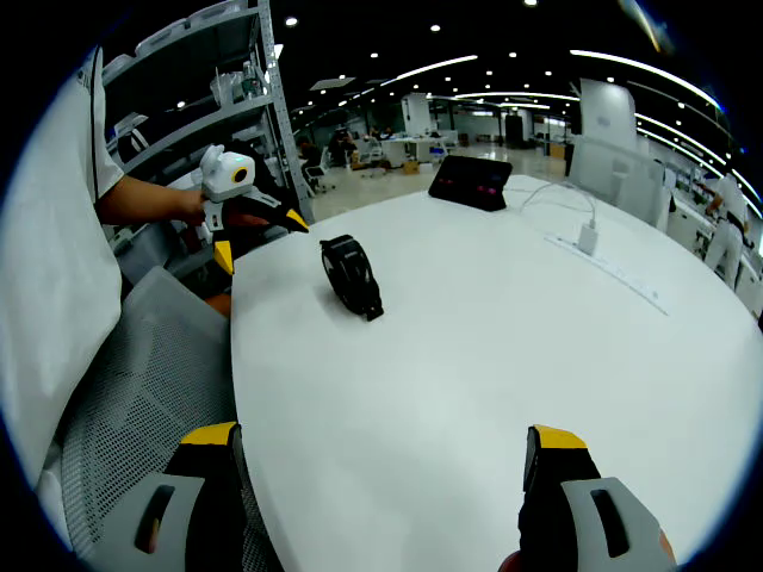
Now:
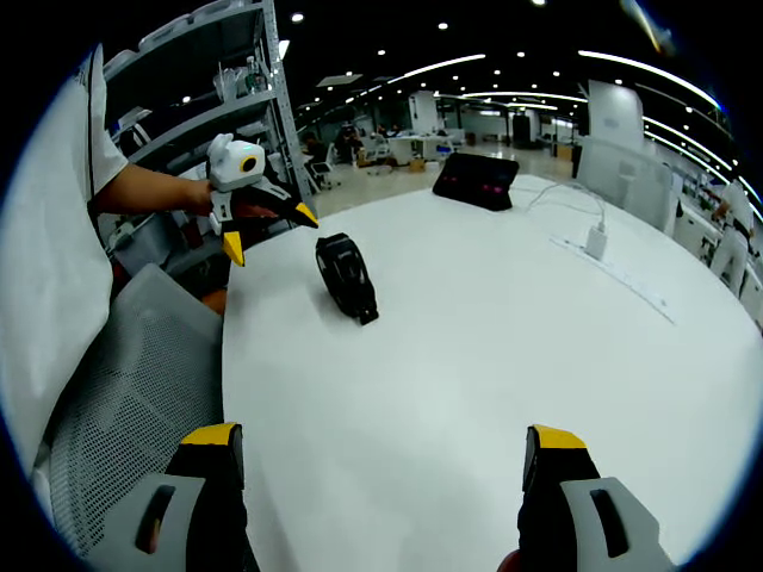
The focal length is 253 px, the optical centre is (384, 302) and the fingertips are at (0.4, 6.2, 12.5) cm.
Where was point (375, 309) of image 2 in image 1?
[381, 306]
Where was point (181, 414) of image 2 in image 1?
[192, 413]
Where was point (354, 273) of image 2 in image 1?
[360, 272]
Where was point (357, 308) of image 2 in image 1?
[363, 305]
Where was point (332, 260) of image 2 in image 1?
[338, 260]
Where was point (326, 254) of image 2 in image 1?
[332, 255]
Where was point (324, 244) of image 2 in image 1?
[329, 246]
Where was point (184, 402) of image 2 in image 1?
[194, 401]
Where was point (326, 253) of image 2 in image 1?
[332, 253]
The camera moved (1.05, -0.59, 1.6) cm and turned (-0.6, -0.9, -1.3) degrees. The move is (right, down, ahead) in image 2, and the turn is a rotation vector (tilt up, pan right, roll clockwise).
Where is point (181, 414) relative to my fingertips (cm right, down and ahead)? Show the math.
Same point in image 1: (192, 413)
Lens distortion: too large to triangulate
Depth ≈ 19.1 cm
Right of the camera ≈ -22.2 cm
Down from the camera ≈ 12.2 cm
Offset = (right, down, depth) − fingertips = (-22.2, 12.2, 19.1) − (0.4, 6.2, 12.5) = (-22.6, 6.0, 6.6) cm
If I closed now, would that point be between the fingertips? no
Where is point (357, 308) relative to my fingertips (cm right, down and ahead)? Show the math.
Same point in image 1: (363, 305)
Lens distortion: small
Without the rotation = (363, 305) rotated by (0.6, 0.9, 1.3) degrees = (367, 302)
Disparity in x = 367 − 357 = 10 px
Pixels from centre = 367 − 384 = -17 px
Depth = (focal length × move right − pixels from centre × move ahead) ÷ disparity = (253 × 1.05 − (-17) × 1.6) ÷ 10 = (265.65 − (-27.2)) ÷ 10 = 292.85 ÷ 10 = 29.3 cm
Right of the camera = (x − centre x) × depth ÷ focal length = (357 − 384) × 29.3 ÷ 253 = -3.1 cm
Down from the camera = (y − centre y) × depth ÷ focal length = (308 − 302) × 29.3 ÷ 253 = 0.7 cm
Offset = (right, down, depth) − fingertips = (-3.1, 0.7, 29.3) − (0.4, 6.2, 12.5) = (-3.5, -5.5, 16.8) cm
If I closed now, would that point be between the fingertips? no
